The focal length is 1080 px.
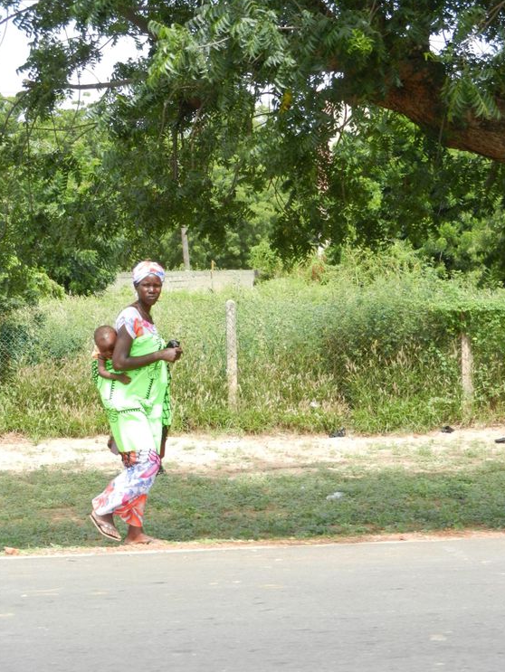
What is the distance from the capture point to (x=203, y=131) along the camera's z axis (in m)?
10.4

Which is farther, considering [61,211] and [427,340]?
[427,340]

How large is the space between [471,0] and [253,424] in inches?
279

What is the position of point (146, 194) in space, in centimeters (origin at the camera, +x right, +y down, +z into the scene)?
(-95, -127, 964)

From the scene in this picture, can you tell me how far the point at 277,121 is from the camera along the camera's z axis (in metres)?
8.20

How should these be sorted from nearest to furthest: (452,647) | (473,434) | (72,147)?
(452,647) < (72,147) < (473,434)

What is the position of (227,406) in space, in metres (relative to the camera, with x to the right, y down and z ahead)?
(-0.34, 0.97, 14.87)

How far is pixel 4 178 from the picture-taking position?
10333 mm

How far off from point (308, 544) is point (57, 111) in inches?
221

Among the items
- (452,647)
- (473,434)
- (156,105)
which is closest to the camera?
(452,647)

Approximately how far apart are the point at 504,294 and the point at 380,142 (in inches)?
242

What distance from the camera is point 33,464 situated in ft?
41.6

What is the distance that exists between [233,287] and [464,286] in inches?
188

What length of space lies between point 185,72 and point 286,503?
4099 millimetres

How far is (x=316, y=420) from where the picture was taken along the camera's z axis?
1460 cm

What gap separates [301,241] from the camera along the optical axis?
1102cm

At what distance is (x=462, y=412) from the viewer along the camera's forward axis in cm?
1486

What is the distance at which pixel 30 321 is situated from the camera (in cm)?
1553

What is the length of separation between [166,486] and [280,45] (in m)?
5.25

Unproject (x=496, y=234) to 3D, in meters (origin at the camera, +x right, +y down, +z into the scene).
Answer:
(3.19, -1.32, 14.09)

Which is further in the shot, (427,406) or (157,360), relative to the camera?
(427,406)

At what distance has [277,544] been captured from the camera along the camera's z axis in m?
7.72

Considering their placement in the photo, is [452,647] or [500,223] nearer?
[452,647]
